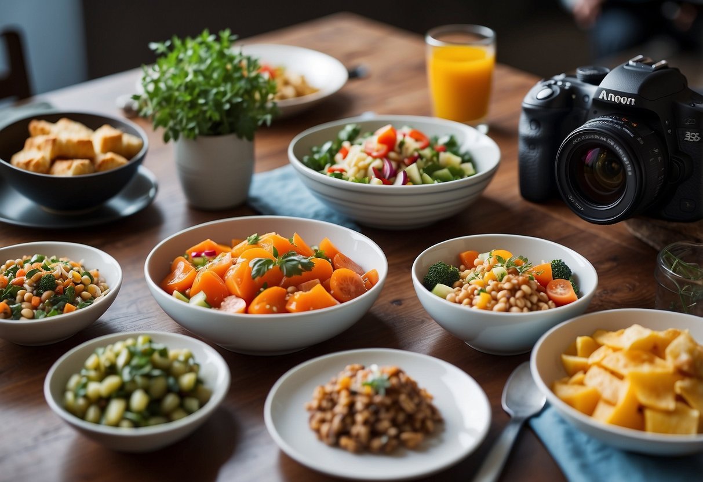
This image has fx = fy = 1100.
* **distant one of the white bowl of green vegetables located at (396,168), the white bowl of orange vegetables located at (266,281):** The white bowl of green vegetables.
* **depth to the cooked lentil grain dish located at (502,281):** 858 mm.
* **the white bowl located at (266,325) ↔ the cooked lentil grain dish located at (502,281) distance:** 187 mm.
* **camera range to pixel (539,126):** 1046 mm.
